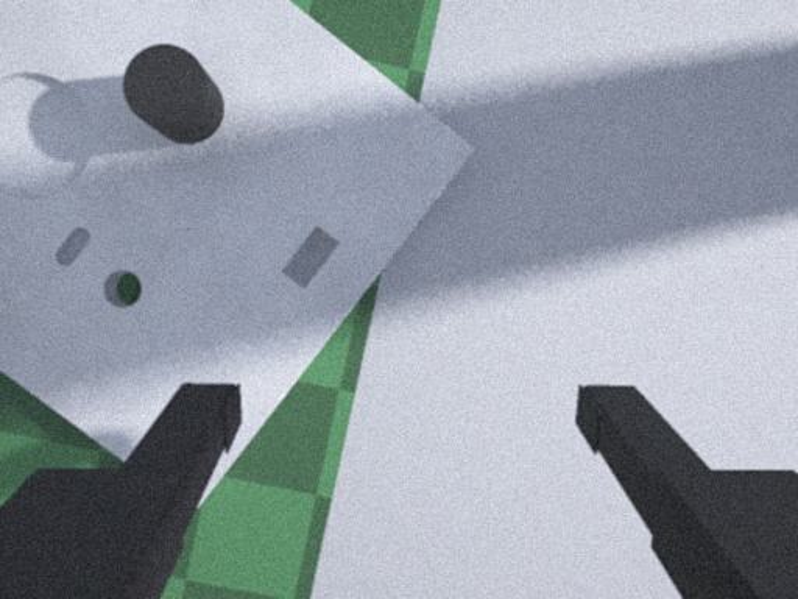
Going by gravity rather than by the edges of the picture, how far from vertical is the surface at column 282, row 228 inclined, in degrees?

90

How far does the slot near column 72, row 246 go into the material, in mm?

7

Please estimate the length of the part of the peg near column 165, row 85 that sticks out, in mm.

29

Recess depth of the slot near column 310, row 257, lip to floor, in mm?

13

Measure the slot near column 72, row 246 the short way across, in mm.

8

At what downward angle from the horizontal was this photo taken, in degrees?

87

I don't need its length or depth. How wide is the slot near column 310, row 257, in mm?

12

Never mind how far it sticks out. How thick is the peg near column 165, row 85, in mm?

29

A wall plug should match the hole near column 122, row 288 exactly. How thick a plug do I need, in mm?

15

